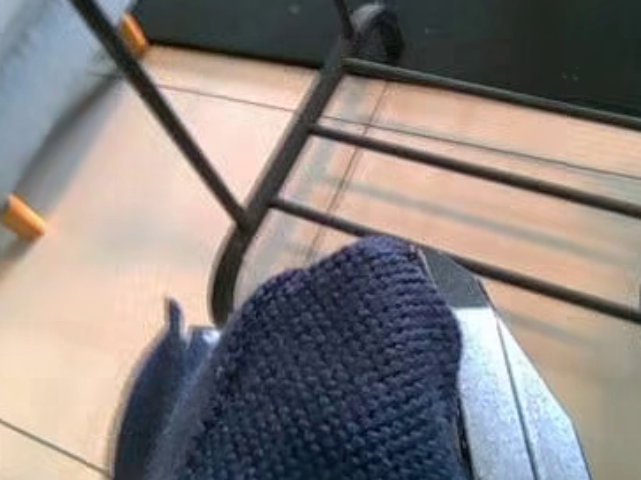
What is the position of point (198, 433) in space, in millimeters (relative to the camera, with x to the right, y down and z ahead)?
(-11, 17, 66)

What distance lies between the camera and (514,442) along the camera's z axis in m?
0.074

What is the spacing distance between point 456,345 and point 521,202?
2.751ft

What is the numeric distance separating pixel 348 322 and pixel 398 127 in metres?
0.925

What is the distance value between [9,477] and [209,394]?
3.245 feet

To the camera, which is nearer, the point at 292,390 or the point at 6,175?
the point at 292,390

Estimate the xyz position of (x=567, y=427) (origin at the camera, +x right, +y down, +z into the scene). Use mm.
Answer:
(26, 20, 77)

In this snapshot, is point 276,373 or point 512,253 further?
point 512,253

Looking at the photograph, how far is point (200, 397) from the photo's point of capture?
0.070 m

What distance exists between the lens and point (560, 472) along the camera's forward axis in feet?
0.239

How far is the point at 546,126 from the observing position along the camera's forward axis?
2.992ft

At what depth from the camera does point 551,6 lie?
1001 millimetres

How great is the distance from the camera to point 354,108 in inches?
40.13

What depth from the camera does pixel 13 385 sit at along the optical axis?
0.996 m

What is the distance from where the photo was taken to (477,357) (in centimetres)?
8.1

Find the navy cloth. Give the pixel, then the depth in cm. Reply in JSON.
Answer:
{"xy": [325, 447], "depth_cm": 6.2}
